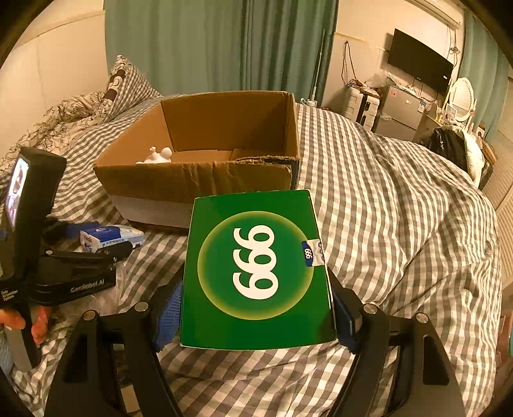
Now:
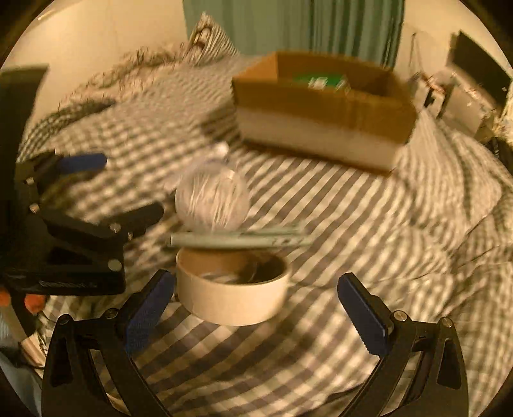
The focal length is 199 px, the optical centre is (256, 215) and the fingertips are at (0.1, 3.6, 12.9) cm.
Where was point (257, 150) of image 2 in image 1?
[141, 229]
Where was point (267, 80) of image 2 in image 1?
[121, 165]
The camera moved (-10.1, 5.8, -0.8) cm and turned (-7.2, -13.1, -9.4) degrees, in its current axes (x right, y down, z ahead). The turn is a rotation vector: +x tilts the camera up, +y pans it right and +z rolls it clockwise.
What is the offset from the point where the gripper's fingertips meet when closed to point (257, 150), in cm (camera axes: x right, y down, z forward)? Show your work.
Match in image 1: (141, 229)
Lens distortion: too large to triangulate
Estimated depth ≈ 27.3 cm
Right of the camera ≈ 0.2 cm
Down from the camera ≈ -9.3 cm
From the fingertips = (right, down, depth) - fingertips = (0.2, -9.3, 27.3) - (0.1, 3.6, 12.9) = (0.1, -12.9, 14.4) cm
Is that point where the fingertips would close? no
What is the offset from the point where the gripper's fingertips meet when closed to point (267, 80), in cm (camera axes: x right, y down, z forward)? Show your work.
Match in image 1: (121, 165)
Lens distortion: too large to triangulate
Estimated depth ≈ 17.6 cm
Right of the camera ≈ 1.2 cm
Down from the camera ≈ -14.3 cm
From the fingertips = (right, down, depth) - fingertips = (1.2, -14.3, 17.6) - (0.1, 3.6, 12.9) = (1.1, -17.9, 4.7) cm
Is that point where the fingertips would close? no
